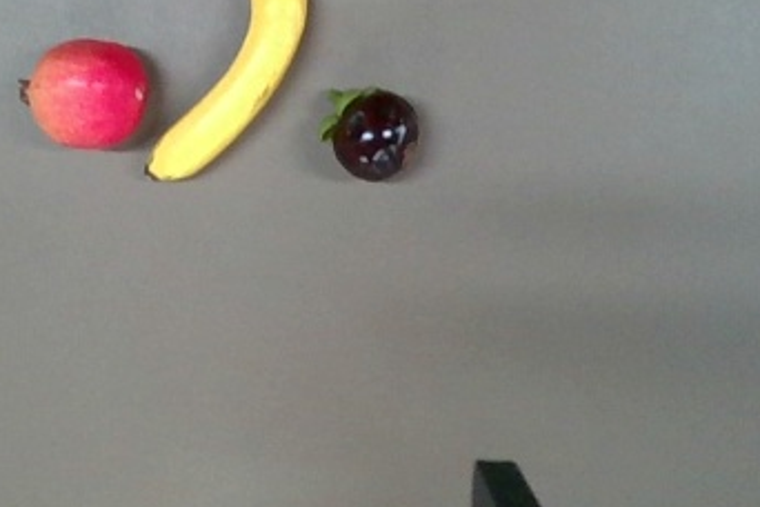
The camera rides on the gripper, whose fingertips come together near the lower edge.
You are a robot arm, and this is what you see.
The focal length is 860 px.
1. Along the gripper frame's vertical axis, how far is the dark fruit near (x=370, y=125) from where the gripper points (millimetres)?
61 up
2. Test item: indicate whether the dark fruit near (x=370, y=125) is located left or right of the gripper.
right
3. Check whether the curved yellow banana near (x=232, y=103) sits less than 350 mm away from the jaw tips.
No
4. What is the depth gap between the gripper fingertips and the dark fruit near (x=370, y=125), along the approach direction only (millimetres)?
409
